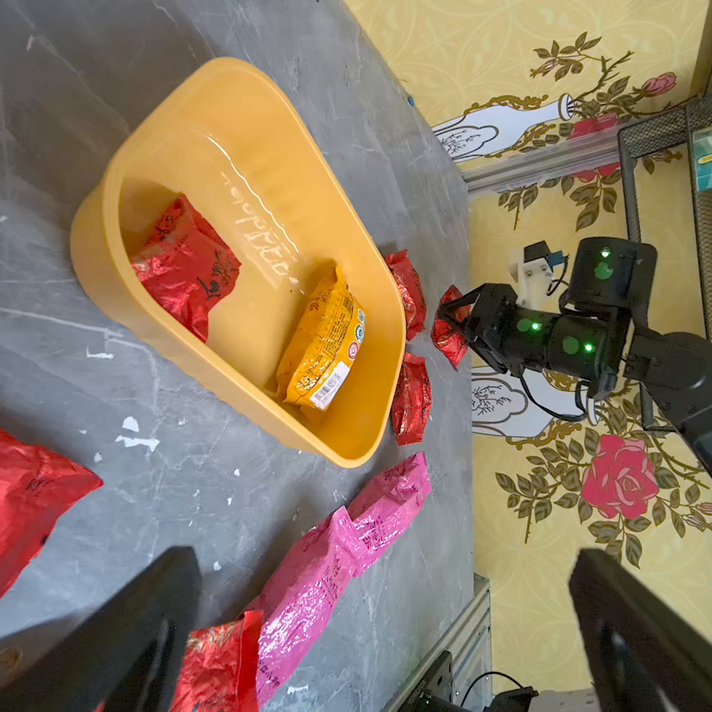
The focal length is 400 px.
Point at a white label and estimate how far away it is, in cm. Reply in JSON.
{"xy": [334, 381], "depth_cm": 32.9}
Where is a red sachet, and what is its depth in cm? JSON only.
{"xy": [187, 268], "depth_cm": 20.8}
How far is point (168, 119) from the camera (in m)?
0.181
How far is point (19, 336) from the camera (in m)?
0.183
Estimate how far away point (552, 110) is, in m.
0.658
